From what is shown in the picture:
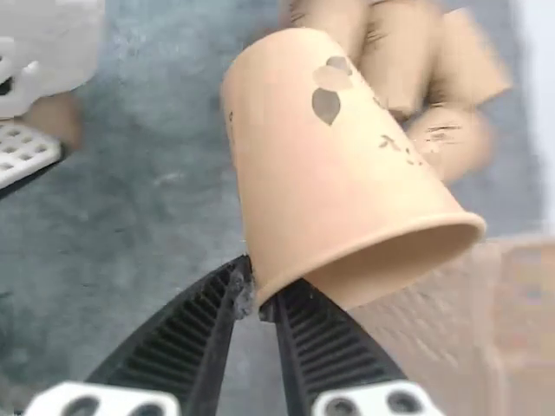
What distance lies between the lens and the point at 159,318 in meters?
0.098

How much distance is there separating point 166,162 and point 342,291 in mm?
181

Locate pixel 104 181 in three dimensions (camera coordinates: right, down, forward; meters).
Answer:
(-0.123, -0.018, 0.266)

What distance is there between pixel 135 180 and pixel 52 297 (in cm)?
9.1

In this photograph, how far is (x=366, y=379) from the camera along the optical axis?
8.3 centimetres

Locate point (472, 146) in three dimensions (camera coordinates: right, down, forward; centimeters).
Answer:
(15.7, -5.3, 33.1)

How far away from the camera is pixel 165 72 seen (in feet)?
0.960

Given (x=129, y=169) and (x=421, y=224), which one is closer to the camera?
(x=421, y=224)

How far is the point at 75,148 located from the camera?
0.854 feet

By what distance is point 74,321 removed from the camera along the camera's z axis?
0.250 metres

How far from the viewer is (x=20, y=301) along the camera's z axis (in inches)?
9.40

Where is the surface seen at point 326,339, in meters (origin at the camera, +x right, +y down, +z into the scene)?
(0.010, 0.032, 0.096)

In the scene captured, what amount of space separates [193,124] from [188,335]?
0.228 meters

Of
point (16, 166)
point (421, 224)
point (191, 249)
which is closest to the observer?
point (421, 224)

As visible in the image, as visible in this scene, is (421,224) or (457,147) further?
(457,147)

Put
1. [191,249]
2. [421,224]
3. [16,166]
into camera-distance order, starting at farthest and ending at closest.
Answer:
[191,249]
[16,166]
[421,224]

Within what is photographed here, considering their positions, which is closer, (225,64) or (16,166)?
(16,166)

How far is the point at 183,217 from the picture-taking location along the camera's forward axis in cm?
28.7

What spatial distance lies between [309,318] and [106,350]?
20.6 cm

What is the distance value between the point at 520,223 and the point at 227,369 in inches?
14.72

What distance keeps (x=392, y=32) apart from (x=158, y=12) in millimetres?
182

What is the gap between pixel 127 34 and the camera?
0.283m

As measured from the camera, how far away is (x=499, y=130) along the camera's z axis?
462 millimetres
